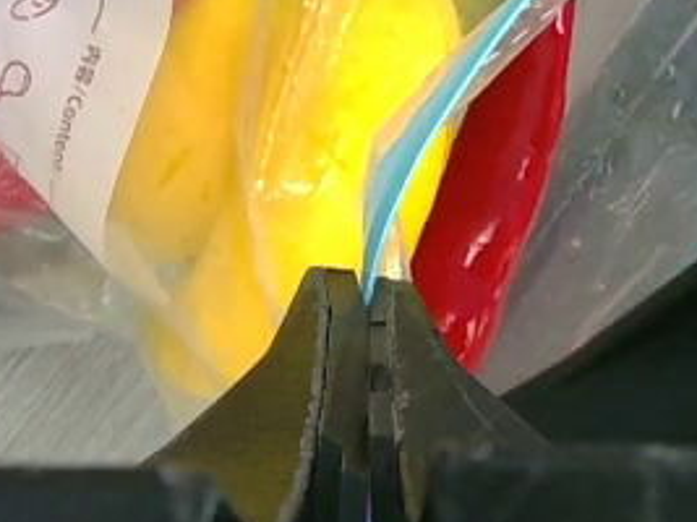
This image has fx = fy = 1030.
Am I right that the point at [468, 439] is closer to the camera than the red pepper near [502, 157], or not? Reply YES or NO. YES
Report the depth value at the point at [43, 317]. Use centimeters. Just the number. 32.8
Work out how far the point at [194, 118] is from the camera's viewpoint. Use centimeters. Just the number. 19.3
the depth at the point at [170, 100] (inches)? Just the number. 7.6
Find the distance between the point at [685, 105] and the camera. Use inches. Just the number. 19.0
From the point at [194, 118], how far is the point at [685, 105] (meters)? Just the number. 0.350
